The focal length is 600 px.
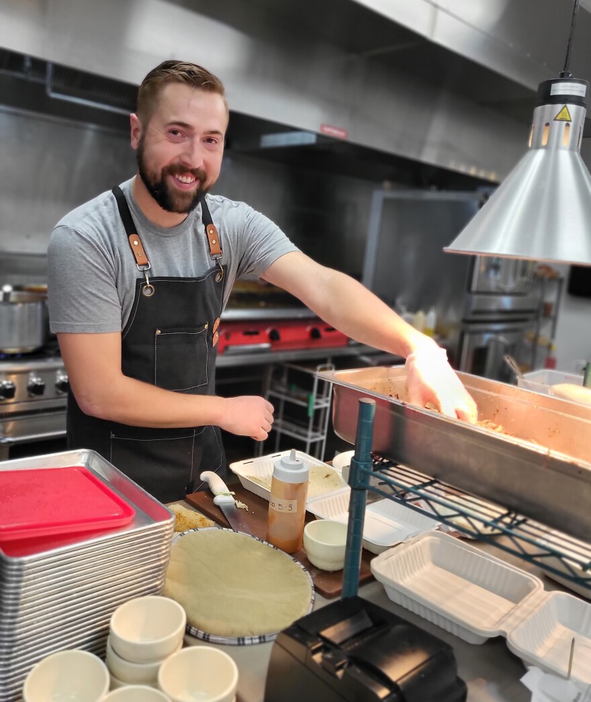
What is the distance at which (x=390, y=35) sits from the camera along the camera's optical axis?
302 centimetres

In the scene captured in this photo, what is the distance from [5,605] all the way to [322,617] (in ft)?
1.42

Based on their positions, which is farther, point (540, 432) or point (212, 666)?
point (540, 432)

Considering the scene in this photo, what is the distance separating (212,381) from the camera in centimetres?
188

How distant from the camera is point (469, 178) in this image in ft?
15.0

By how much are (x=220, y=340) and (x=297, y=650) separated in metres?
2.31

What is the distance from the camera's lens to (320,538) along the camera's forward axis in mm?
1247

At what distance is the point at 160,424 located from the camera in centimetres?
153

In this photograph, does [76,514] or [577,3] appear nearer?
[76,514]

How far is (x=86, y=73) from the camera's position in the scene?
2.52 meters

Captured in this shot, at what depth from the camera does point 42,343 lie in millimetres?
2447

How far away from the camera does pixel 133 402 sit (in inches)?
57.9

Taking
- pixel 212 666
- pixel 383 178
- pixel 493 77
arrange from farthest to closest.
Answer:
pixel 383 178 → pixel 493 77 → pixel 212 666

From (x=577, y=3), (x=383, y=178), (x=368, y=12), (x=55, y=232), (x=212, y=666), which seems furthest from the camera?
(x=383, y=178)

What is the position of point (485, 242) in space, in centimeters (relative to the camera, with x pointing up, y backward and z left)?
(19, -102, -32)

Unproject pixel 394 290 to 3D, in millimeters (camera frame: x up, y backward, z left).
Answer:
(446, -4414, -731)

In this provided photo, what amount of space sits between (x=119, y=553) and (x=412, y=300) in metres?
3.64

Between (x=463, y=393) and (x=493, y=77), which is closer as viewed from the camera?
(x=463, y=393)

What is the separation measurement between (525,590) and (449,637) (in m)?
0.21

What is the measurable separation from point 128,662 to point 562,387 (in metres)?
1.64

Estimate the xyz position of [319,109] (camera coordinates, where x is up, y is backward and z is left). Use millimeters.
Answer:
(1324, -3283, -131)

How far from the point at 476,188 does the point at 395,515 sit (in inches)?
162

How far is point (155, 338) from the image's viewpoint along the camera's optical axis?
5.39 feet
